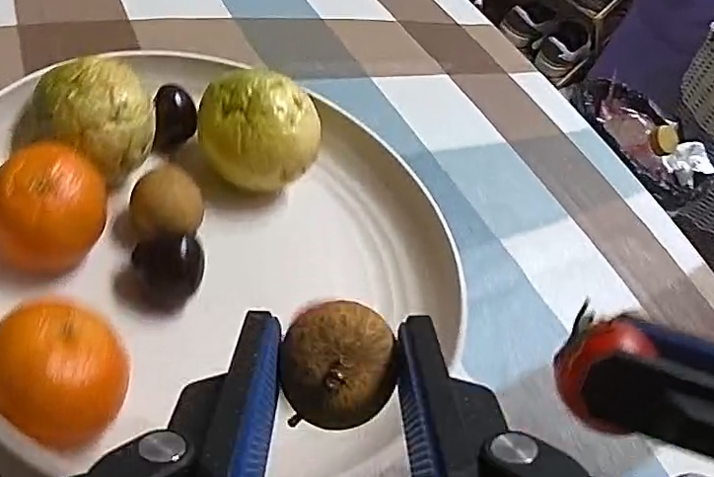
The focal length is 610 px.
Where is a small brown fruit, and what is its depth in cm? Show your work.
Pixel: (337, 364)
Endpoints: (337, 299), (337, 431)
Apparent size = 431 - 299 = 132 px
Real size ≈ 2.6 cm
Depth = focal length × real size / apparent size = 610 × 2.6 / 132 = 12.0 cm
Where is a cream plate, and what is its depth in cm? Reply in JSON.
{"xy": [354, 247], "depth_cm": 27.7}
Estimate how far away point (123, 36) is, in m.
0.345
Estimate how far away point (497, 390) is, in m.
0.251
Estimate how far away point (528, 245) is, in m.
0.331
